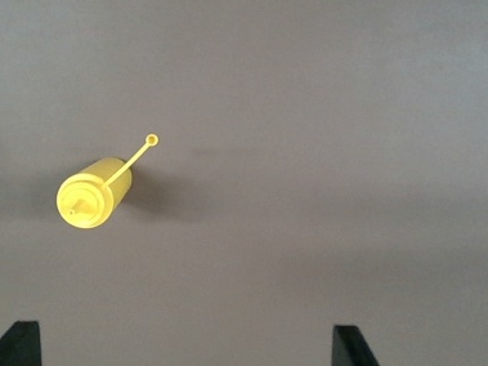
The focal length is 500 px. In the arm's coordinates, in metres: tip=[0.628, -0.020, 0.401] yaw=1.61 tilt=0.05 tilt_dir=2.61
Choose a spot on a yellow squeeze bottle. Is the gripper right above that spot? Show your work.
Yellow squeeze bottle: pixel (89, 196)
Spot straight below the gripper: (201, 181)
Error right in the image ≈ -0.092 m
Error up in the image ≈ 0.008 m (as if seen from straight overhead; perspective puts the point's pixel below the landing spot)
Image right, in the arm's axes = (cos(yaw), sin(yaw)) = (cos(1.61), sin(1.61)) = (-0.039, 0.999)
Image up, in the arm's axes = (-sin(yaw), cos(yaw)) = (-0.999, -0.039)
Move = error right × image right + error up × image up = -0.092 × (-0.039, 0.999) + 0.008 × (-0.999, -0.039) = (-0.004, -0.092) m
Target = tip + move = (0.628, -0.020) + (-0.004, -0.092) = (0.624, -0.112) m
Length of the move = √((-0.004)² + (-0.092)²) = 0.092 m
Lined up (within 0.02 m)? 0.092 ≥ 0.02, so no
